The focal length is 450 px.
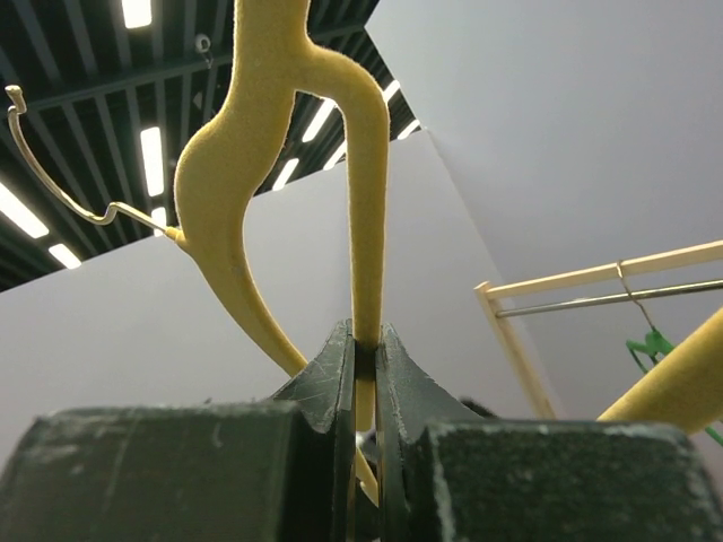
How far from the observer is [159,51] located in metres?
2.385

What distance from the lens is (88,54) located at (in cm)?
221.1

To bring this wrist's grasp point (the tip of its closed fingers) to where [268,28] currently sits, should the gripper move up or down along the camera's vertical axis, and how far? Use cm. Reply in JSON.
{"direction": "up", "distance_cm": 6.3}

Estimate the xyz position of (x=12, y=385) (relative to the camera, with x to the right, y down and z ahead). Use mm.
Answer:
(-549, 165, 674)

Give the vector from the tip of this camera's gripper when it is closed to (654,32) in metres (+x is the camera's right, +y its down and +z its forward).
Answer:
(0.385, -0.350, 0.443)

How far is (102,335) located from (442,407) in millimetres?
798

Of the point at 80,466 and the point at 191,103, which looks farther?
the point at 191,103

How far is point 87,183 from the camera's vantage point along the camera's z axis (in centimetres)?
321.1

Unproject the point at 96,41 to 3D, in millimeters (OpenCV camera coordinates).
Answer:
(-1353, -1170, 2167)

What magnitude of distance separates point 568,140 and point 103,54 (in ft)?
8.060

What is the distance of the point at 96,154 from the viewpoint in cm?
296.0

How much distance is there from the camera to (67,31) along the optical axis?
6.750 feet

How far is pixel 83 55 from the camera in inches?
86.71

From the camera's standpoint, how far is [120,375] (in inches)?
28.66

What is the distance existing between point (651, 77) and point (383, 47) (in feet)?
2.046

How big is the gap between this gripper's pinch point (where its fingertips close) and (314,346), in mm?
727

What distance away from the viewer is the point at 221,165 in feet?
0.334

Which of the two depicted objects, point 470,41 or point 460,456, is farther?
point 470,41

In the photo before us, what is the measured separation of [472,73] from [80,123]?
2.657 meters

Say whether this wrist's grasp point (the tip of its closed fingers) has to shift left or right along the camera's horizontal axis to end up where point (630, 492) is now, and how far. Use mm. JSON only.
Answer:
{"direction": "right", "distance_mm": 19}

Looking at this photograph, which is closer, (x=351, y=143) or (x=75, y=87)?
(x=351, y=143)

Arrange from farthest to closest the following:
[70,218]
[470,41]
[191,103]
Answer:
[70,218]
[191,103]
[470,41]

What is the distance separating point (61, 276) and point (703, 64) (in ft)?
3.243

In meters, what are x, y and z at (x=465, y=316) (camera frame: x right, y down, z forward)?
(0.214, 0.087, 0.999)

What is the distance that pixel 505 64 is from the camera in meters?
0.799

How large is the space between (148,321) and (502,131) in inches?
29.20

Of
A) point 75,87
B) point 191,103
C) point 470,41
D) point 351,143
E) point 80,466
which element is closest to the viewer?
point 80,466
